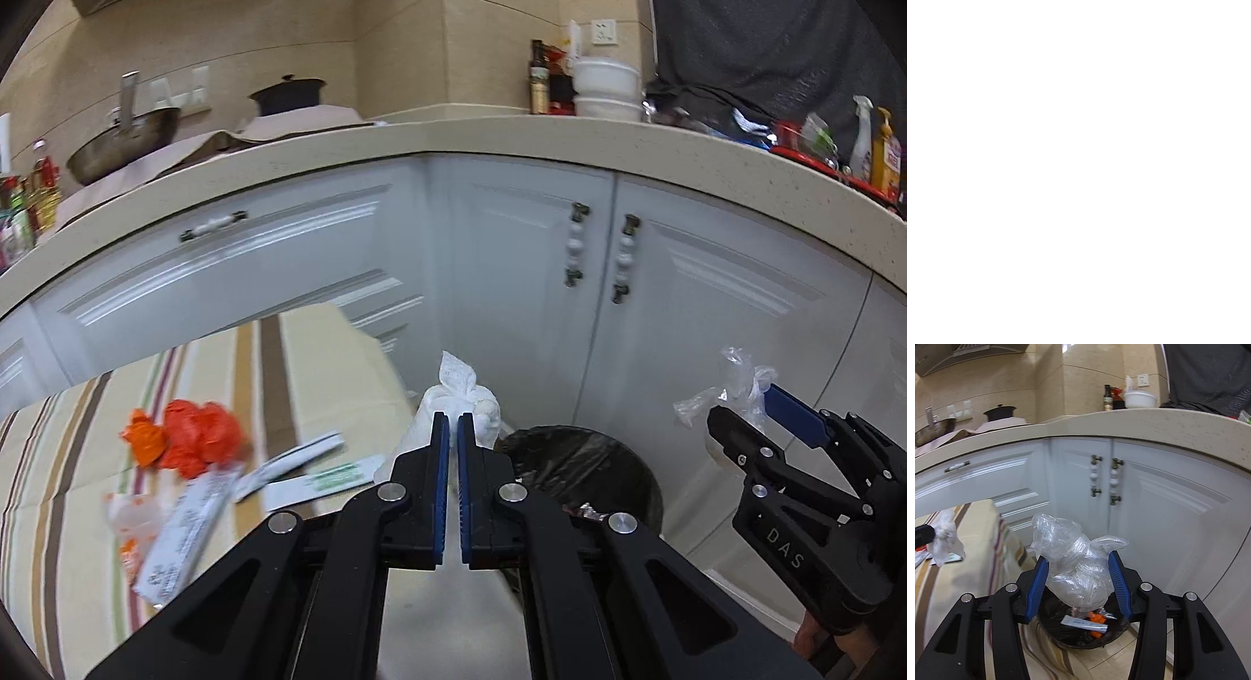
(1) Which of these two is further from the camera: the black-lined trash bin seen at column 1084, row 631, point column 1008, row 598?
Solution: the black-lined trash bin seen at column 1084, row 631
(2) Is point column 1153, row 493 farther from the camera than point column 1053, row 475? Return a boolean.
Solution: false
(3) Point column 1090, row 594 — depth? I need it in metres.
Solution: 0.106m
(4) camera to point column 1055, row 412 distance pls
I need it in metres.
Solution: 0.761m
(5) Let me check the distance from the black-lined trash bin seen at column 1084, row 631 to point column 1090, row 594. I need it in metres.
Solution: 0.379m
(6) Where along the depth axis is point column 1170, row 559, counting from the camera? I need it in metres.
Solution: 0.302m
